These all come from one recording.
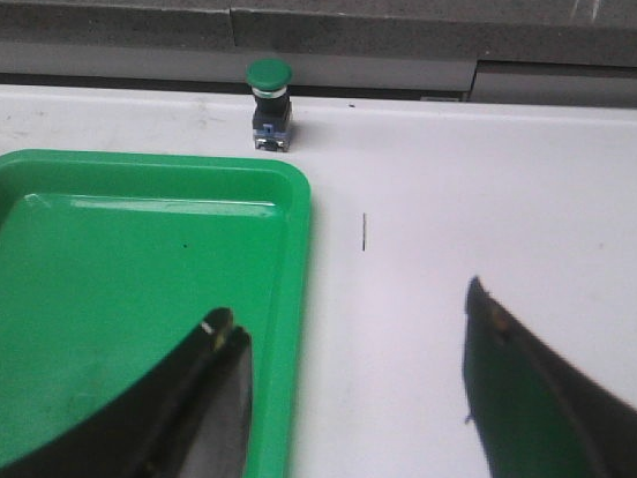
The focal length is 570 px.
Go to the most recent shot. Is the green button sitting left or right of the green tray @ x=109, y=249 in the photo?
right
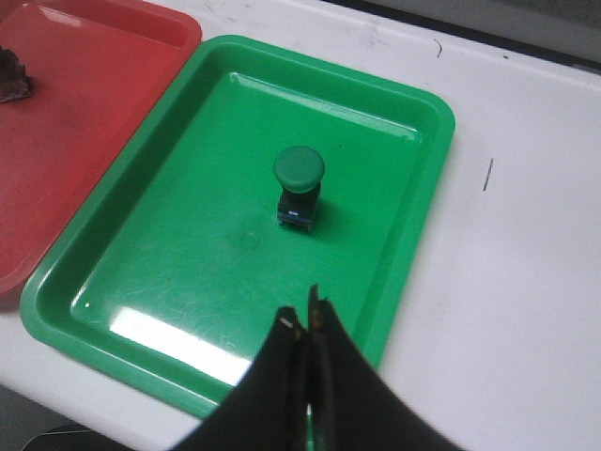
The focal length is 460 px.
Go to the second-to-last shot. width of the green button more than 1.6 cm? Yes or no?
yes
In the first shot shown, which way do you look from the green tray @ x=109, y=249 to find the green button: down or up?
up
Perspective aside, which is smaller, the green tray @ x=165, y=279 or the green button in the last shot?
green button
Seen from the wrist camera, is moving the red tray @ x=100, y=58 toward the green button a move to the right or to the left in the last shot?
right
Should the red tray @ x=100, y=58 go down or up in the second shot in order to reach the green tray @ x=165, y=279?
down
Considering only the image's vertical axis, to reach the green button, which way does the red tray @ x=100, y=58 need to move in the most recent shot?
down
